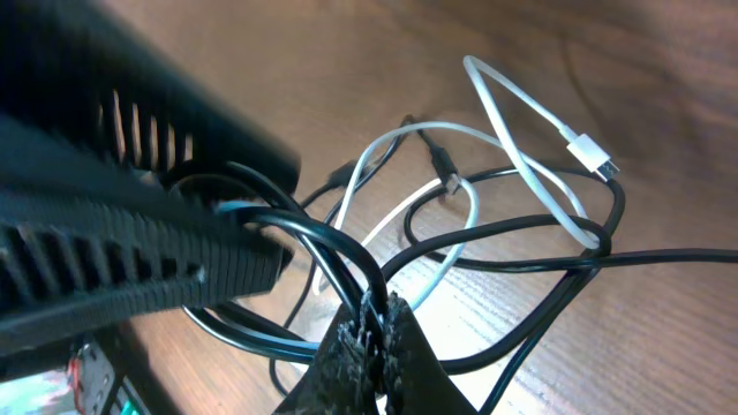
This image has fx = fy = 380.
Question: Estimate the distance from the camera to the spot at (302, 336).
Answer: 28.0 cm

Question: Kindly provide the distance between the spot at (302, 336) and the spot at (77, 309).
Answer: 21.7 cm

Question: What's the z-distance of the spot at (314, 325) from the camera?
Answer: 27.6 cm

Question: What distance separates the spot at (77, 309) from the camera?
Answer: 7.7 cm

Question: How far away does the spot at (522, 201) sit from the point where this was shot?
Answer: 21.1 cm

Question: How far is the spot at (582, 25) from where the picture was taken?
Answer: 20.4 cm

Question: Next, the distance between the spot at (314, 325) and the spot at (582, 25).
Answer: 25.5 cm

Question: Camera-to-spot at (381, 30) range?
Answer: 27.0 cm

